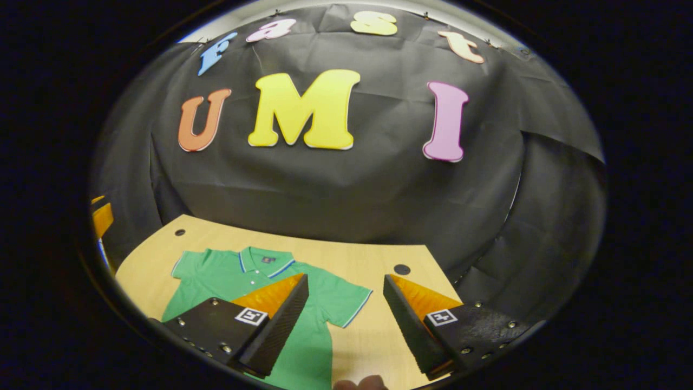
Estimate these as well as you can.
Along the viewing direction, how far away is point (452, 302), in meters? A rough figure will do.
0.08 m
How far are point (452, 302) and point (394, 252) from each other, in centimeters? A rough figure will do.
51 cm
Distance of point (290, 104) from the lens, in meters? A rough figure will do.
0.45 m
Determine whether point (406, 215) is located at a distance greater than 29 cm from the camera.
yes
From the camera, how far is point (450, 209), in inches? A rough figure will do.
21 in
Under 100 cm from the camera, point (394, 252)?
yes
